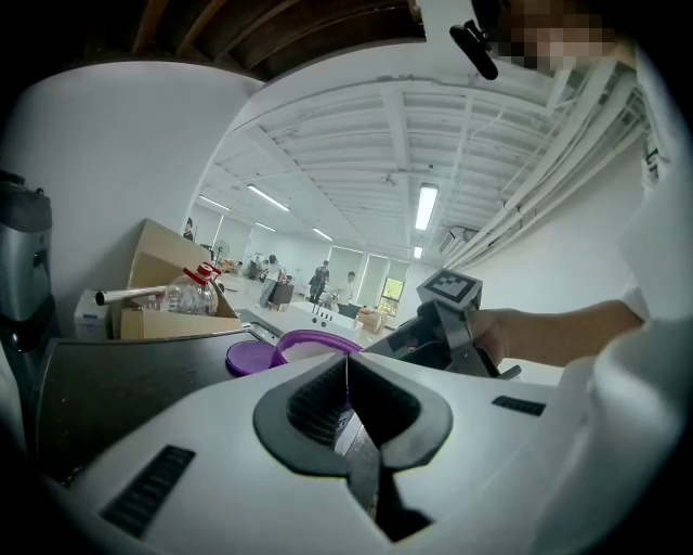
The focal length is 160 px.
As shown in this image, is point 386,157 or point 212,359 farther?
point 386,157

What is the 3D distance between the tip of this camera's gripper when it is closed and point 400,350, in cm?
8.2

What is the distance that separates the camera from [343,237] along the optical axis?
14.521 ft

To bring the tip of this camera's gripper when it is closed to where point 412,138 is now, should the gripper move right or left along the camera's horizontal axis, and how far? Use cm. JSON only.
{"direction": "right", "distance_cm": 65.7}

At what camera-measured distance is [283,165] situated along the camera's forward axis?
207.9 cm

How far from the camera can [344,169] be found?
2145mm

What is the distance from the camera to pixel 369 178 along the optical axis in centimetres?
221.0

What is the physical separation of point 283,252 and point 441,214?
13.366 feet

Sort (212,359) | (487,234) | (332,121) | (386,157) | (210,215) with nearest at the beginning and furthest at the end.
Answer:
(212,359) < (332,121) < (386,157) < (487,234) < (210,215)

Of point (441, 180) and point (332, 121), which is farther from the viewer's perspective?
point (441, 180)

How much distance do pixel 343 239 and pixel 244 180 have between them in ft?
9.313

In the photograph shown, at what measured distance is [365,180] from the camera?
2.291 meters

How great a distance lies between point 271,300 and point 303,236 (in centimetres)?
199.7

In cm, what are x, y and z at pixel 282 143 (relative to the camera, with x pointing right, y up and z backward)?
(-83.9, 174.6, -179.1)

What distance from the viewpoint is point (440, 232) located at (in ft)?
10.042

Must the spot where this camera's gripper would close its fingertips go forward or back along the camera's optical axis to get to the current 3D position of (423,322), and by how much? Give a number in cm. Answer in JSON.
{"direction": "forward", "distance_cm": 6.3}

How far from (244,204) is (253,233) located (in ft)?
3.091

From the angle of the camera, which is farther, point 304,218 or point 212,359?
point 304,218

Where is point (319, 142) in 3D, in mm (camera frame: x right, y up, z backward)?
(-299, 1602, -1687)

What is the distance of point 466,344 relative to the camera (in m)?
0.129

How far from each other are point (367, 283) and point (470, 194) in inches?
127.84

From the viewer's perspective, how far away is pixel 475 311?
155 mm

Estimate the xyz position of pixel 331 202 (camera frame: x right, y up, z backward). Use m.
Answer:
(-0.269, 1.528, -3.357)

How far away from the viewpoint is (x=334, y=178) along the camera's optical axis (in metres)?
2.436

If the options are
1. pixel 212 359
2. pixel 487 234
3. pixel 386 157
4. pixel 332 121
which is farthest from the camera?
pixel 487 234

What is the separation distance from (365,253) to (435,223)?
2177mm

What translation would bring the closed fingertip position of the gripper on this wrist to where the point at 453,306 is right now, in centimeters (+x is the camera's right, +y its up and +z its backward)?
(11.0, 1.7, -4.7)
